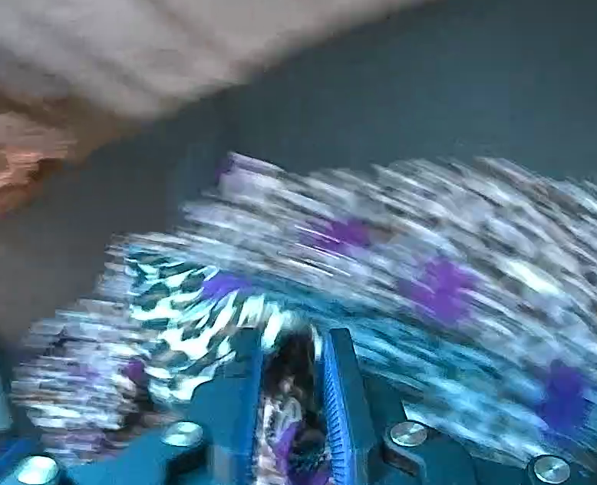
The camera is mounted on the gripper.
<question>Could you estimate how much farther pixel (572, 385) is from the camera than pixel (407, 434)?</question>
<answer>The gap is 10.8 centimeters.</answer>
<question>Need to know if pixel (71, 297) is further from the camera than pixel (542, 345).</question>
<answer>Yes.</answer>
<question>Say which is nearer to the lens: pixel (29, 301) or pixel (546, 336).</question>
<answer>pixel (546, 336)</answer>
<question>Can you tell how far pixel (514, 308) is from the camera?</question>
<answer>Depth: 21.6 centimeters.</answer>
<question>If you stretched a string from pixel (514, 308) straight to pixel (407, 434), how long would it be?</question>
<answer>It's about 16.3 centimeters.</answer>
